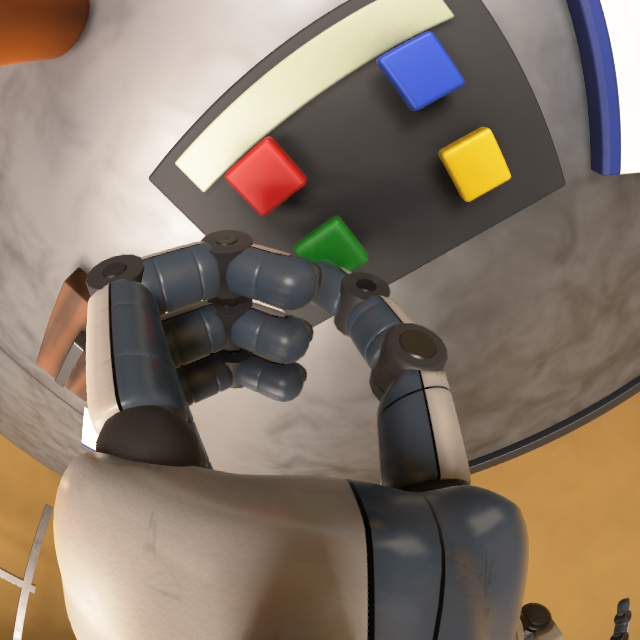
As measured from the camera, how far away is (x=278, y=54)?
9.3cm

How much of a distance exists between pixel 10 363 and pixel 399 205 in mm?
558

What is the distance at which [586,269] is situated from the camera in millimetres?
172

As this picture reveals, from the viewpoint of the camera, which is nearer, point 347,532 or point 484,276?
point 347,532

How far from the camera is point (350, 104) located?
0.351 ft

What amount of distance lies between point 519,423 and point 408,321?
1.081 feet

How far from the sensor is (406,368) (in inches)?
3.39

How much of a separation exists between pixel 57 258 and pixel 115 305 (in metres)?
0.22

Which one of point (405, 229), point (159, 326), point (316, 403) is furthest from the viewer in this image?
point (316, 403)

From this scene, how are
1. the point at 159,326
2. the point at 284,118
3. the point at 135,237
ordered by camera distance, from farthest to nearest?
the point at 135,237, the point at 284,118, the point at 159,326

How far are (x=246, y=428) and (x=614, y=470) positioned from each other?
193.6 centimetres

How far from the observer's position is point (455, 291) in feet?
0.64

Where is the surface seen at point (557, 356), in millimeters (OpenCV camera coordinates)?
(229, 35, 234)

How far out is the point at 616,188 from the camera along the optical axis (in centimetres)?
12.8

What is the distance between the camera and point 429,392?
3.05 inches

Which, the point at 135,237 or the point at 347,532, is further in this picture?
the point at 135,237

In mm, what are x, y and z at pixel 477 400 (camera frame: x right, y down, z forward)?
(160, 82, 278)

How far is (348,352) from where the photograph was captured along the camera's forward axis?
0.778 ft

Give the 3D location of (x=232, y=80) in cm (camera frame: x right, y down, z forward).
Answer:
(-4.4, -12.0, 11.7)

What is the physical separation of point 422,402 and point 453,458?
1.7 centimetres

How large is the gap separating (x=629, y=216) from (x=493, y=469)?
1.90 metres

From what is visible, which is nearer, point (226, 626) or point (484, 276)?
point (226, 626)

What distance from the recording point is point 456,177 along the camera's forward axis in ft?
0.36
